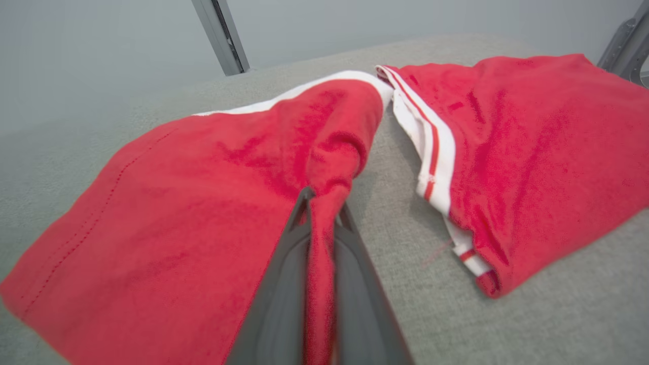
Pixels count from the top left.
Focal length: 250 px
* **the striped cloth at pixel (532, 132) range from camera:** 144 millimeters
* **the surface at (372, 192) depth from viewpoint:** 158 millimeters
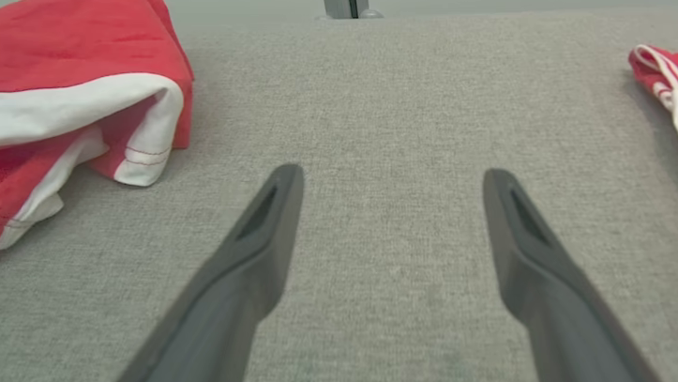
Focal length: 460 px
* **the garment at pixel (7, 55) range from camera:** 219 millimeters
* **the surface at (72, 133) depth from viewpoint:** 215 millimeters
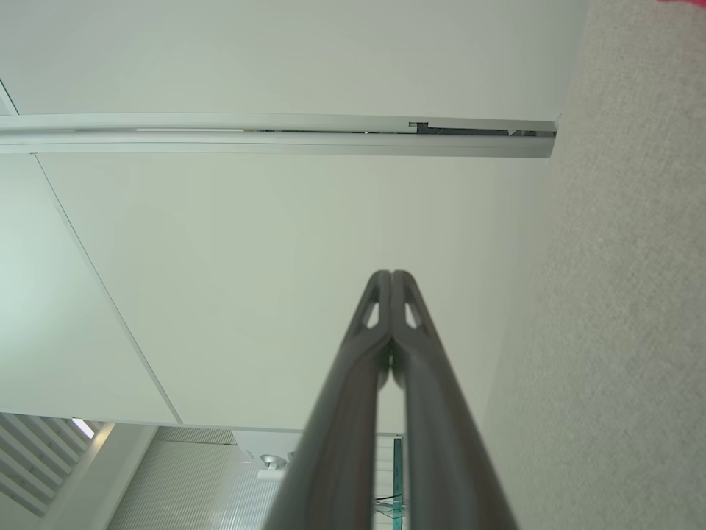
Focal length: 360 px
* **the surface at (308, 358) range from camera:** 1016 millimeters
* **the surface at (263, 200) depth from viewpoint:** 751 millimeters
